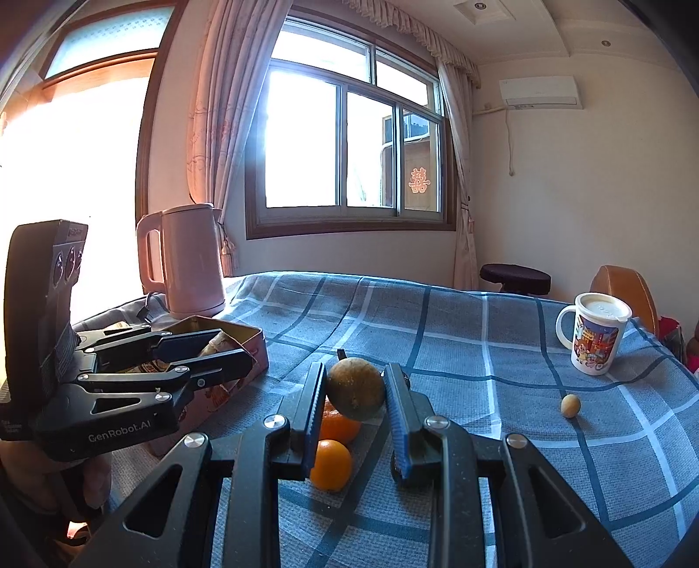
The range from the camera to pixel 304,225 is 1.4 meters.
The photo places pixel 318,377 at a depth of 0.1 meters.
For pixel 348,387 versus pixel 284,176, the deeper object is pixel 284,176.
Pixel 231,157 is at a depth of 1.0 meters.
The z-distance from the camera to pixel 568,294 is 1.8 meters.
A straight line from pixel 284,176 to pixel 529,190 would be 2.1 meters long.
